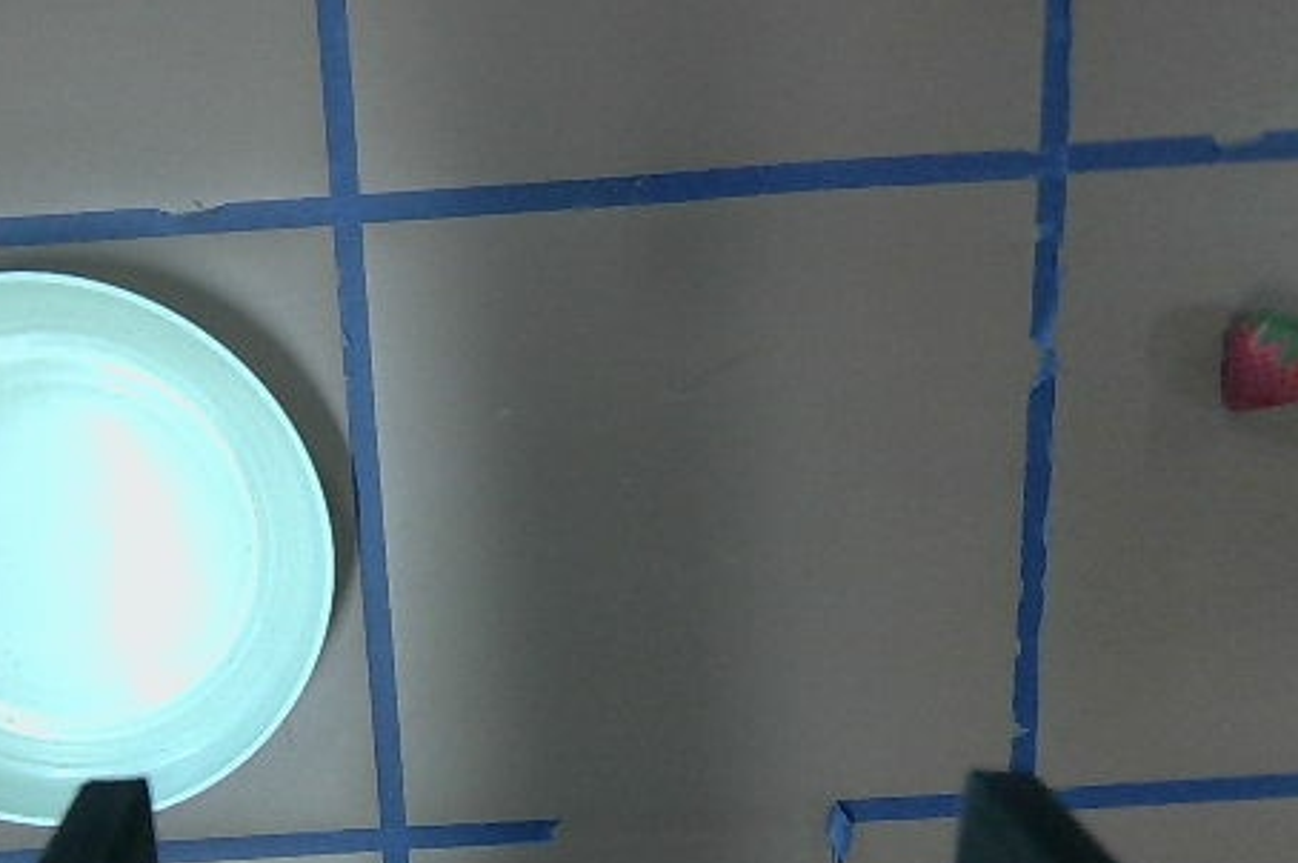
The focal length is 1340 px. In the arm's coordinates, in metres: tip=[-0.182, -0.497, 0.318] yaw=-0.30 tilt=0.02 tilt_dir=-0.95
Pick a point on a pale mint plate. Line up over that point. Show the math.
Pale mint plate: at (44, 538)
Where the gripper would land: (498, 404)
Error right in the image ≈ -0.161 m
Error up in the image ≈ -0.046 m
Image right, in the arm's axes = (cos(yaw), sin(yaw)) = (cos(-0.30), sin(-0.30)) = (0.955, -0.296)
Image up, in the arm's axes = (-sin(yaw), cos(yaw)) = (0.296, 0.955)
Move = error right · image right + error up · image up = -0.161 · (0.955, -0.296) + (-0.046) · (0.296, 0.955) = (-0.167, 0.004) m
Target = tip + move = (-0.182, -0.497) + (-0.167, 0.004) = (-0.349, -0.493) m
Length of the move = √((-0.167)² + 0.004²) = 0.167 m
Lined up before moving (within 0.02 m)? 0.167 ≥ 0.02, so no
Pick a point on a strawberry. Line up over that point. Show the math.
Strawberry: at (1276, 358)
Where the gripper would land: (498, 404)
Error right in the image ≈ 0.257 m
Error up in the image ≈ 0.016 m
Image right, in the arm's axes = (cos(yaw), sin(yaw)) = (cos(-0.30), sin(-0.30)) = (0.955, -0.296)
Image up, in the arm's axes = (-sin(yaw), cos(yaw)) = (0.296, 0.955)
Move = error right · image right + error up · image up = 0.257 · (0.955, -0.296) + 0.016 · (0.296, 0.955) = (0.250, -0.061) m
Target = tip + move = (-0.182, -0.497) + (0.250, -0.061) = (0.068, -0.558) m
Length of the move = √(0.250² + (-0.061)²) = 0.257 m
Lined up before moving (within 0.02 m)? 0.257 ≥ 0.02, so no
